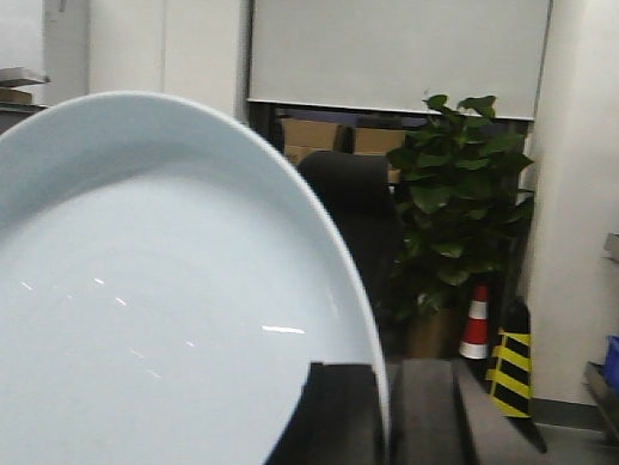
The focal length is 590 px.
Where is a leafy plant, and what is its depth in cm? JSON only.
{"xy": [460, 212], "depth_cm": 270.2}
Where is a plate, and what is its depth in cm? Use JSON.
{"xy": [145, 332], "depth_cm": 16.4}
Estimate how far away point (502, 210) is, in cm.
277.3
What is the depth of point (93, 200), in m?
0.18
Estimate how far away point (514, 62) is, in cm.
301.8
